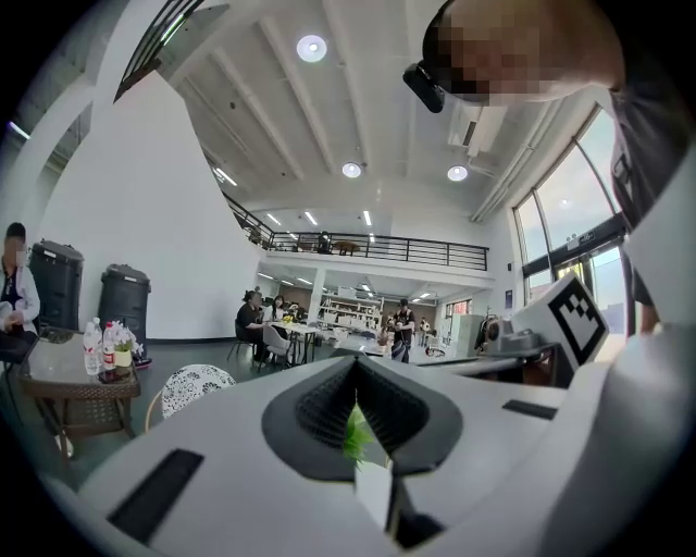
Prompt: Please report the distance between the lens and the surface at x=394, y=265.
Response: 4.8 metres

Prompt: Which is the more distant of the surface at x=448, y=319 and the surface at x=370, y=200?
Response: the surface at x=448, y=319

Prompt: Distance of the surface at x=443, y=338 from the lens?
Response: 6.3 metres

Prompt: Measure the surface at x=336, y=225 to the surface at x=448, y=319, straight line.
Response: 6.3 metres

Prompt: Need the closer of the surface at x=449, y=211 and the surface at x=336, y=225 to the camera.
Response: the surface at x=449, y=211

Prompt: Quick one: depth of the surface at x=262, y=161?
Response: 5.0 metres

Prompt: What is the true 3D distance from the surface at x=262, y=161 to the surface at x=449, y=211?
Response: 7.0 metres

